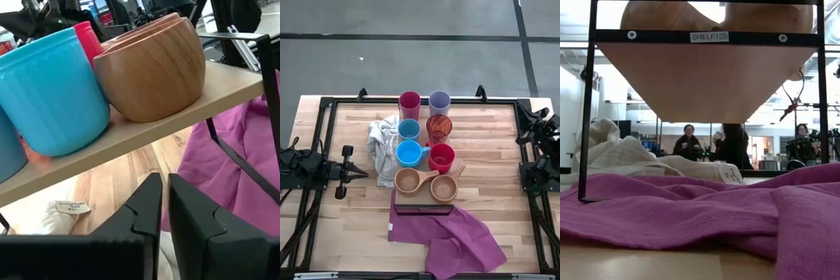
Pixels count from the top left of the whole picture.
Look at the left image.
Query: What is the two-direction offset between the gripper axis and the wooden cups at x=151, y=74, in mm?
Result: 6 to the left, then 39 up
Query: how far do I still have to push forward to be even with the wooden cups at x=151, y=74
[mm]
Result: 95
